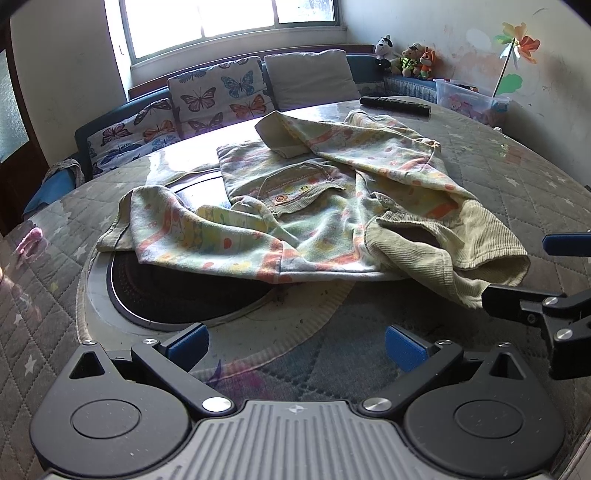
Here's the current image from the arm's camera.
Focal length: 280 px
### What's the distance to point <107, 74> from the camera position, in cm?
Point <107, 74> sits 118.3 cm from the camera.

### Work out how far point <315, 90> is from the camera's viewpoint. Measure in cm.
The depth of point <315, 90> is 159.0 cm.

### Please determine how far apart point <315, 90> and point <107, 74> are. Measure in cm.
In the real scene, point <315, 90> and point <107, 74> are separated by 146.5 cm, point to point.

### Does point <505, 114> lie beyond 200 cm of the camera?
Nope.

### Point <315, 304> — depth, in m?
Along the camera's viewing axis, point <315, 304> is 0.197 m out.

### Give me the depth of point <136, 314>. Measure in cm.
The camera is separated from point <136, 314> by 20.5 cm.

